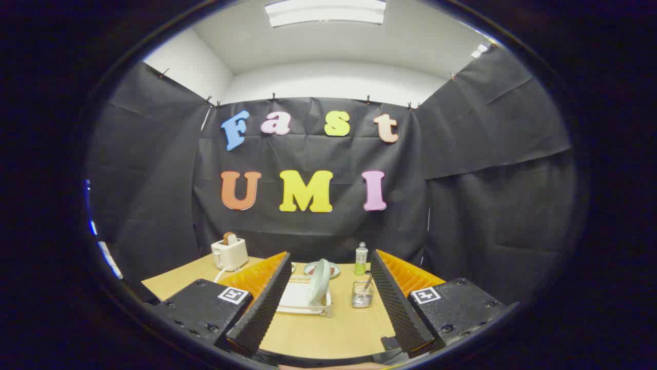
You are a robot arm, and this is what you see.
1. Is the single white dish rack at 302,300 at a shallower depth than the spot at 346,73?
Yep.
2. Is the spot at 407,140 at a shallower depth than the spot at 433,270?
Nope.
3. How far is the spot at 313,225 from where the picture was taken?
Along the camera's viewing axis, the spot at 313,225 is 104.1 cm out.
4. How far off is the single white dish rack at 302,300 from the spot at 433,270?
From the spot at 433,270 to the single white dish rack at 302,300 it is 93.0 cm.
